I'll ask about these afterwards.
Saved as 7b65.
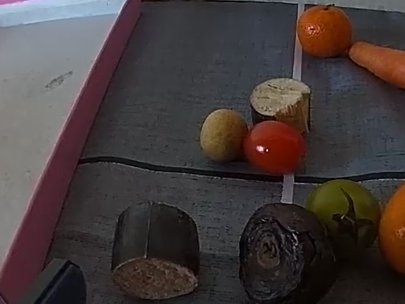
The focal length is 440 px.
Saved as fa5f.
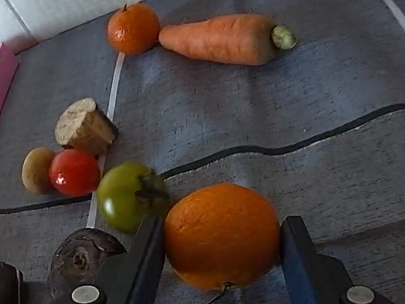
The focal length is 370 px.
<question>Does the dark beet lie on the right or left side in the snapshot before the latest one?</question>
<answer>right</answer>
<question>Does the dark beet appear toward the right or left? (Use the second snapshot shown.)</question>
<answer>left</answer>
